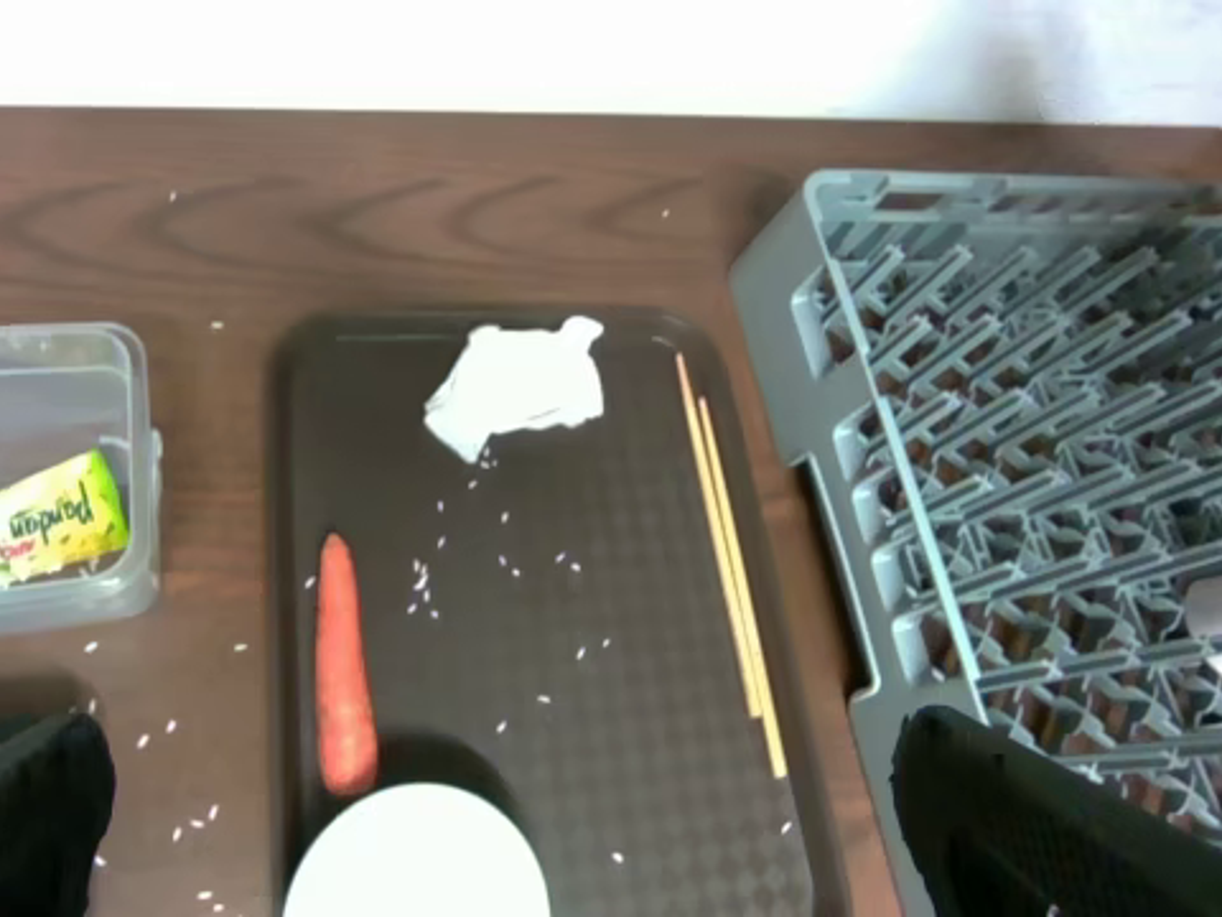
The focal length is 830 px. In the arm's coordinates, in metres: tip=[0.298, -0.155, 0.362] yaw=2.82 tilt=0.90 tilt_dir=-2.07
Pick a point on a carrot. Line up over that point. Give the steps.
Carrot: at (350, 750)
Going straight down, the gripper lands at: (347, 812)
Error right in the image ≈ 0.000 m
Error up in the image ≈ 0.028 m
Image right, in the arm's axes = (cos(yaw), sin(yaw)) = (cos(2.82), sin(2.82)) = (-0.949, 0.316)
Image up, in the arm's axes = (-sin(yaw), cos(yaw)) = (-0.316, -0.949)
Move = error right × image right + error up × image up = 0.000 × (-0.949, 0.316) + 0.028 × (-0.316, -0.949) = (-0.009, -0.027) m
Target = tip + move = (0.298, -0.155) + (-0.009, -0.027) = (0.289, -0.182) m
Distance to move = √((-0.009)² + (-0.027)²) = 0.028 m
Lined up to begin with (within 0.02 m)? 0.028 ≥ 0.02, so no
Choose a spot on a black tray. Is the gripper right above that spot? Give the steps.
Black tray: at (627, 767)
Going straight down, the gripper lands at: (347, 812)
Error right in the image ≈ 0.153 m
Error up in the image ≈ 0.026 m
Image right, in the arm's axes = (cos(yaw), sin(yaw)) = (cos(2.82), sin(2.82)) = (-0.949, 0.316)
Image up, in the arm's axes = (-sin(yaw), cos(yaw)) = (-0.316, -0.949)
Move = error right × image right + error up × image up = 0.153 × (-0.949, 0.316) + 0.026 × (-0.316, -0.949) = (-0.153, 0.024) m
Target = tip + move = (0.298, -0.155) + (-0.153, 0.024) = (0.145, -0.131) m
Distance to move = √((-0.153)² + 0.024²) = 0.155 m
Lined up (within 0.02 m)? 0.155 ≥ 0.02, so no
